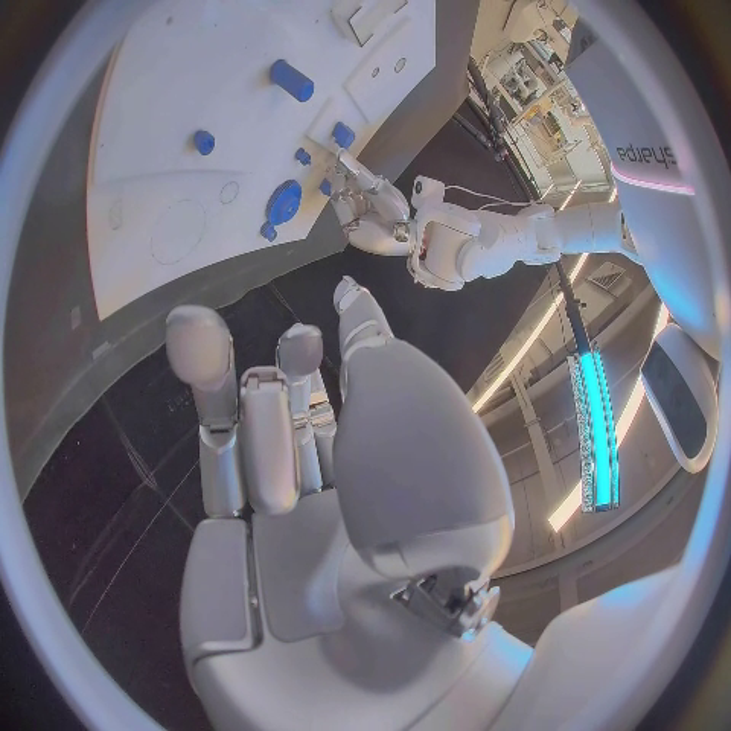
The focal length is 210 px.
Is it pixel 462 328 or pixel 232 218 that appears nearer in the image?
pixel 232 218

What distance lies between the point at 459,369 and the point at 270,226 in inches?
47.26

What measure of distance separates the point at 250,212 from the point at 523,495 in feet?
10.656

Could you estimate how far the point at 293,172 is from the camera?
224 millimetres

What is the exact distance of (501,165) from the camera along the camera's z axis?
508 mm

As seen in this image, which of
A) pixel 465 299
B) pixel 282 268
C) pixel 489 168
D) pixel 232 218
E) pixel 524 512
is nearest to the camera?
pixel 232 218

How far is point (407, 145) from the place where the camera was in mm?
423

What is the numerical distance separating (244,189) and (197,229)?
0.063 meters

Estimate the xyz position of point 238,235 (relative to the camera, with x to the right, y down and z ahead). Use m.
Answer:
(-0.161, -0.140, 0.225)

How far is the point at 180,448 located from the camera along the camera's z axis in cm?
50.2

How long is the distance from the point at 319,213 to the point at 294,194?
0.156 metres

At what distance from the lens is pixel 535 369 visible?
258.2 centimetres

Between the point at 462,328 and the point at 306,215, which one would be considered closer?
the point at 306,215

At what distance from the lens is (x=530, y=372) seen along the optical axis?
2621mm

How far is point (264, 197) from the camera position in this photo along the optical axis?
214 mm

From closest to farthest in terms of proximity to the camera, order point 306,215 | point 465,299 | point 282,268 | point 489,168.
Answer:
point 306,215 → point 282,268 → point 489,168 → point 465,299

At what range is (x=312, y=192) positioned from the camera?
0.997 ft

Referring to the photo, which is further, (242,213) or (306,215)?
(306,215)

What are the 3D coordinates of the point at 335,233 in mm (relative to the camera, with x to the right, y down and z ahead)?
(-70, -322, 575)

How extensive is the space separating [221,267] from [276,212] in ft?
0.334

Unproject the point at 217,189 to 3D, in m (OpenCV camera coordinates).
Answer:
(-0.140, -0.139, 0.144)

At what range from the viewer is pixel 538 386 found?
211.7 centimetres

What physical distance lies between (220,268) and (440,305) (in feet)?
3.422
